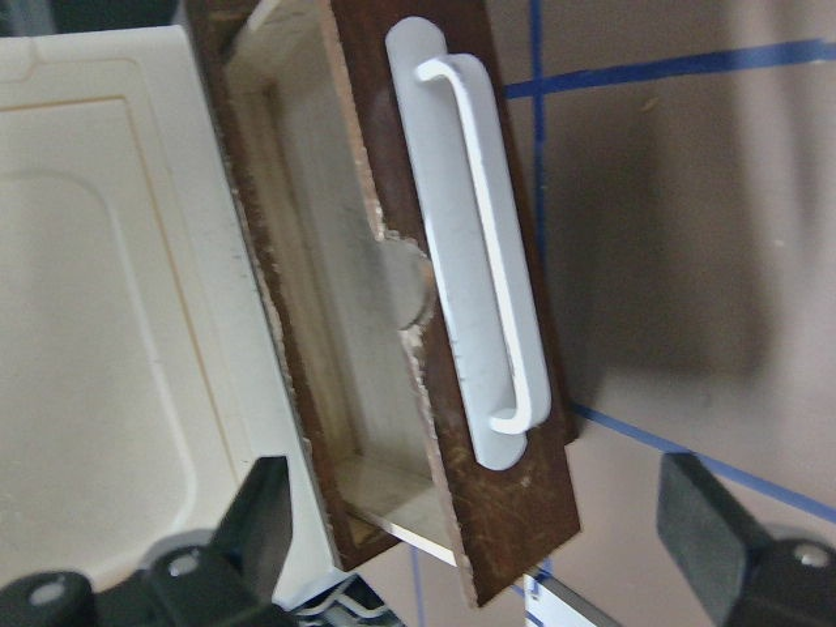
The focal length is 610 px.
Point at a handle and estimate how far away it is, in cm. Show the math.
Location: (489, 274)
Edges: (430, 249), (519, 230)
Apparent span = sqrt((519 - 430)**2 + (249 - 230)**2) = 91 px
Real span ~ 3.9 cm
Depth = focal length * real span / apparent span = 610 * 3.9 / 91 = 26.1 cm
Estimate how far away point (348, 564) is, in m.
0.38
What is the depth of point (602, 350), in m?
0.44
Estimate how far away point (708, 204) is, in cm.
34.0
